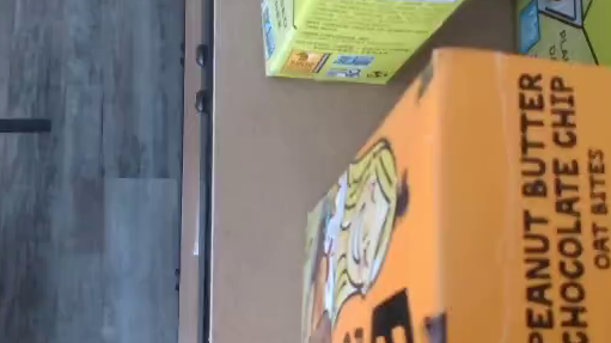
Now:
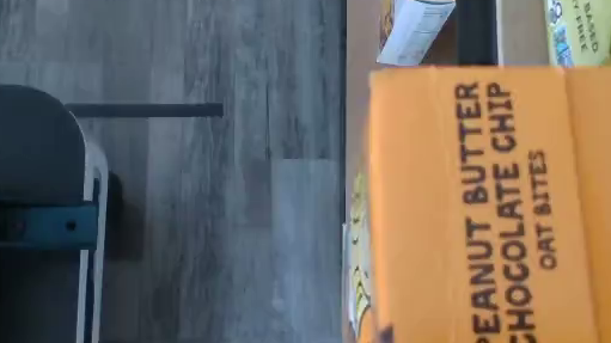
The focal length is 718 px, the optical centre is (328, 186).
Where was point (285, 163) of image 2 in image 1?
[119, 182]
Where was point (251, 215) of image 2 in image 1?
[81, 238]
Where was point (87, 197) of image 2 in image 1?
out of view
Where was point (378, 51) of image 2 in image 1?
hidden
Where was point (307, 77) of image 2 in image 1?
[146, 92]
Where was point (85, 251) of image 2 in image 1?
out of view
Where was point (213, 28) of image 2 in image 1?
[43, 39]
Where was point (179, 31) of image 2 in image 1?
[5, 42]
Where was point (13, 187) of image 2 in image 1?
out of view
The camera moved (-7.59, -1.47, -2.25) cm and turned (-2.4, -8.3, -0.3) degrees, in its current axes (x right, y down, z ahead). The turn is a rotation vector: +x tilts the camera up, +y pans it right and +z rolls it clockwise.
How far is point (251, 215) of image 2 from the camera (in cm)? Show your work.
Same point in image 1: (81, 238)
Lens distortion: small
With the camera's turn undone = (81, 238) rotated by (2.4, 8.3, 0.3) degrees = (193, 205)
Shift in x = 193 − 251 = -58 px
Pixels from centre = 193 − 328 = -135 px
Depth = (focal length × move right − pixels from centre × move ahead) ÷ shift = (718 × (-7.59) − (-135) × (-2.25)) ÷ (-58) = (-5449.62 − 303.75) ÷ (-58) = -5753.37 ÷ (-58) = 99.2 cm
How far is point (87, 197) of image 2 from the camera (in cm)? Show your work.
Same point in image 1: out of view, so can't triangulate
Depth ≈ 68.3 cm
